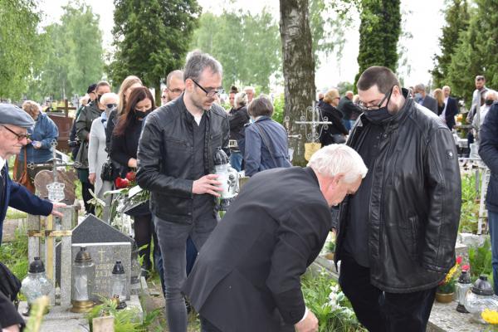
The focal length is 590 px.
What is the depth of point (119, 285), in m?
4.633
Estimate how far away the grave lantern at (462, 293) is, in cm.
456.6
